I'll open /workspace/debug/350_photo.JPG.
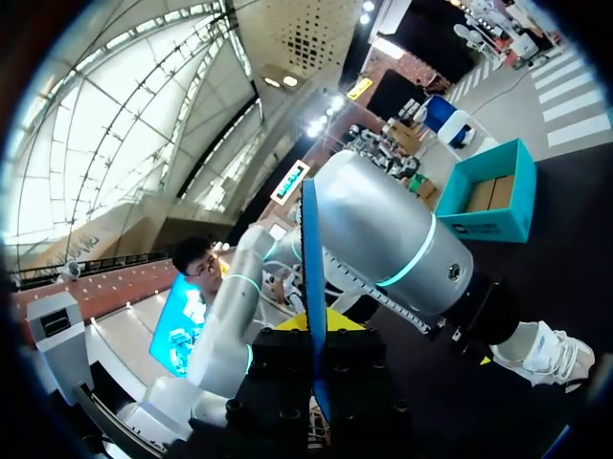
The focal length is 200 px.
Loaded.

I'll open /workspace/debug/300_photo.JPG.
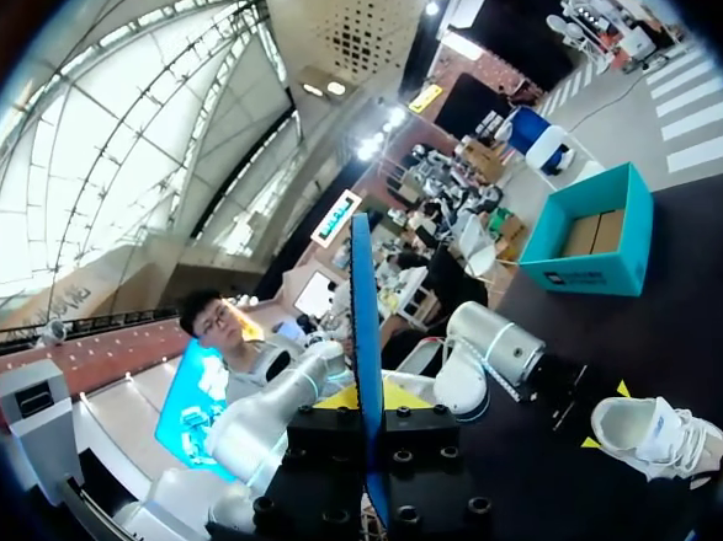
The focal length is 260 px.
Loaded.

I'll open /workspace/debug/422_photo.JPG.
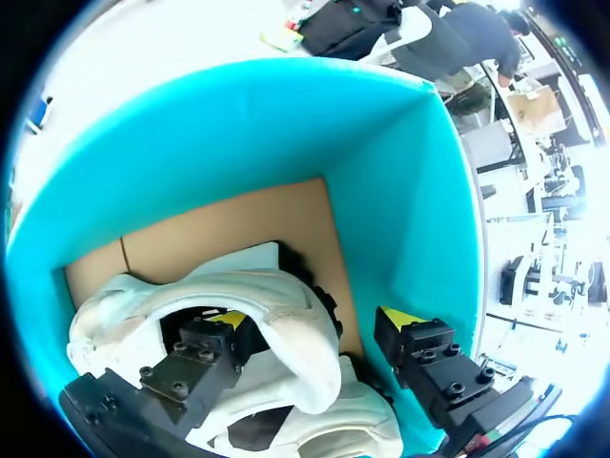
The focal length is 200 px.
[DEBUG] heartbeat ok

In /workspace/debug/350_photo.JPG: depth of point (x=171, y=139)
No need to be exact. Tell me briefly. About 3.4 m from the camera.
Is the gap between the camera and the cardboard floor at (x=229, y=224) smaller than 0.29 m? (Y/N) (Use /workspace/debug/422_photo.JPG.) Y
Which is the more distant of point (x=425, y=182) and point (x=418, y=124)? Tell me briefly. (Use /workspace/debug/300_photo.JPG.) Point (x=418, y=124).
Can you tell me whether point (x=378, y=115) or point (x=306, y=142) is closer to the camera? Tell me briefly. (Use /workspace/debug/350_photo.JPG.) Point (x=378, y=115) is nearer.
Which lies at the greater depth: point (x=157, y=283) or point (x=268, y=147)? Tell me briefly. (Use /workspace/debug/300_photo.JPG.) I think point (x=268, y=147).
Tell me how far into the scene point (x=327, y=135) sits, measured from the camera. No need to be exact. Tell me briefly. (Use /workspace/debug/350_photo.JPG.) Approximately 6.0 m.
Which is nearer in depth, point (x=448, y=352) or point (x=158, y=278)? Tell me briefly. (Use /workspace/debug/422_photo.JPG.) Point (x=448, y=352) is closer.
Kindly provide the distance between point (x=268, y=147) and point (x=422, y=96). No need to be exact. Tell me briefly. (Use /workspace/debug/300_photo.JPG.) About 3.9 m.
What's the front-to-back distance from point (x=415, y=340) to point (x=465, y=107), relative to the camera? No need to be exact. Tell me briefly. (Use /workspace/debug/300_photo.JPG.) 3.6 m.
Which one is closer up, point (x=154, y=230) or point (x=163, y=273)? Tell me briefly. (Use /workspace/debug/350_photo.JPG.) Going with point (x=163, y=273).
